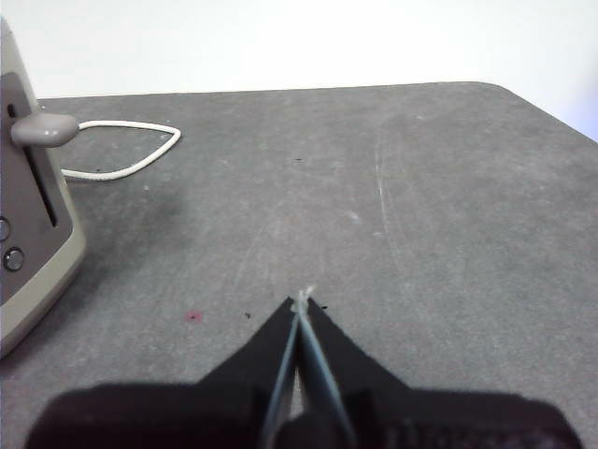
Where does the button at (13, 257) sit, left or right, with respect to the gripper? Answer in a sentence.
To center on the button at (13, 257), the arm must translate left.
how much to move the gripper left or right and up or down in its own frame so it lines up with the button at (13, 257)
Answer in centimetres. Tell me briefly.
Go 16.5 centimetres left and 3.2 centimetres down.
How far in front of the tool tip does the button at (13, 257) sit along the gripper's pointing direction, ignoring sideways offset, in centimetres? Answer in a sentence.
The approach depth from the fingertips to the button at (13, 257) is about 10.1 centimetres.
